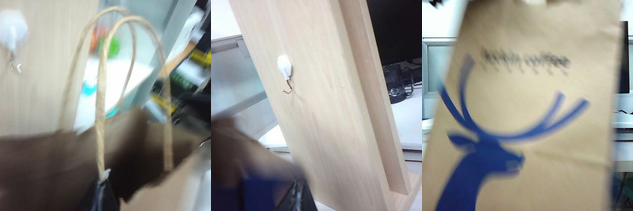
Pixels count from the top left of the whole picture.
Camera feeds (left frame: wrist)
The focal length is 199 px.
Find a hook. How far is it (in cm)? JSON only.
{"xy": [11, 32], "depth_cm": 17.7}
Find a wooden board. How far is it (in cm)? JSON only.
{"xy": [43, 87], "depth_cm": 25.3}
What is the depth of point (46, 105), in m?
0.278
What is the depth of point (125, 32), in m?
0.729
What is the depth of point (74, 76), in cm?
28.7
